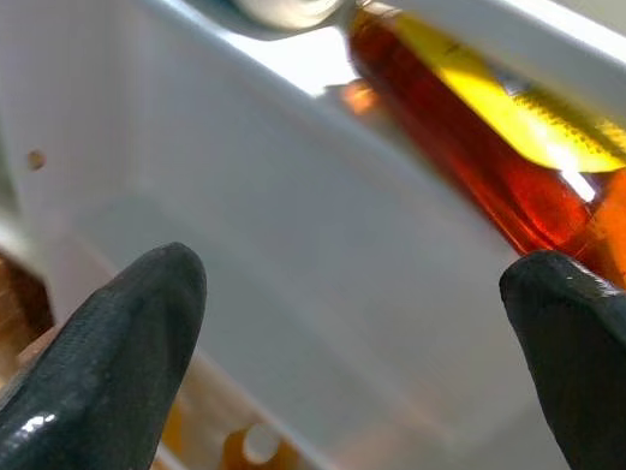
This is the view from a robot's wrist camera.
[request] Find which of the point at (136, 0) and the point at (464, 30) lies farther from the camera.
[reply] The point at (136, 0).
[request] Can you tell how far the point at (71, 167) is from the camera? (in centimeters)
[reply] 32.7cm.
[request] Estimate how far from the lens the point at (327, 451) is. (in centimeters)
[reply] 30.0cm.
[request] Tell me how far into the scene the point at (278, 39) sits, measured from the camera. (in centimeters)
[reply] 15.9cm.
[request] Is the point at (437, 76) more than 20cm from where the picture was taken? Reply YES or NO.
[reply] NO.
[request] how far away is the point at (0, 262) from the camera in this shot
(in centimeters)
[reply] 79.5cm.
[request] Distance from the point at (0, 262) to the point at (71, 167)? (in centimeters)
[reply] 59.3cm.
